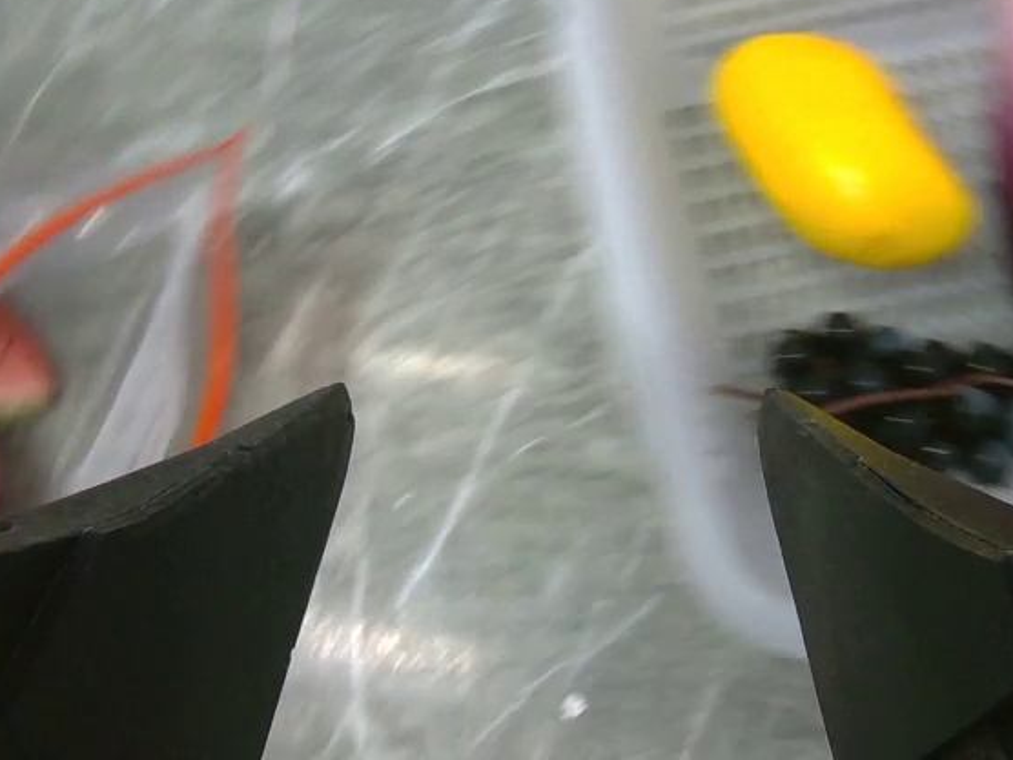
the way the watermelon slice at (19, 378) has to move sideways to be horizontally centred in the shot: right.
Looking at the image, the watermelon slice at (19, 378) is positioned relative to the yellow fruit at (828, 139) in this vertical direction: down.
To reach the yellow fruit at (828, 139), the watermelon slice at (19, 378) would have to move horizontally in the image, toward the right.
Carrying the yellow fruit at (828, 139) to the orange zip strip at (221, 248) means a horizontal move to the left in the frame.
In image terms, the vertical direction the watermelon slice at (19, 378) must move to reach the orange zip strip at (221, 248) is up.
